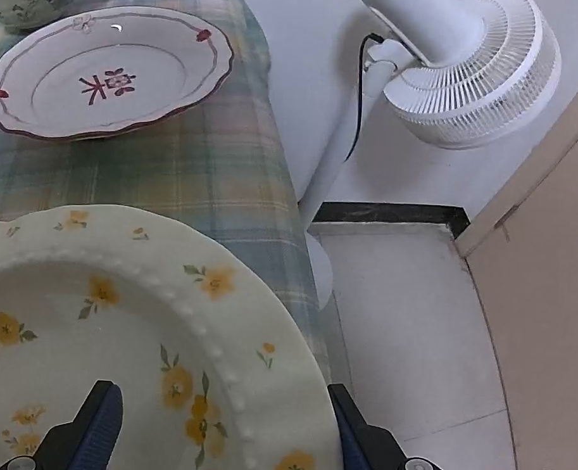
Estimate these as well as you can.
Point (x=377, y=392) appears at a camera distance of 0.923 meters.
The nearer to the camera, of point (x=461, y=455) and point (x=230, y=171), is point (x=230, y=171).
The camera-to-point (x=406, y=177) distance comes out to 1.025 meters.
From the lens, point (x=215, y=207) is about 0.213 meters away.
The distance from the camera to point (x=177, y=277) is 0.117 meters.
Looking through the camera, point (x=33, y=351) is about 0.121 meters away.
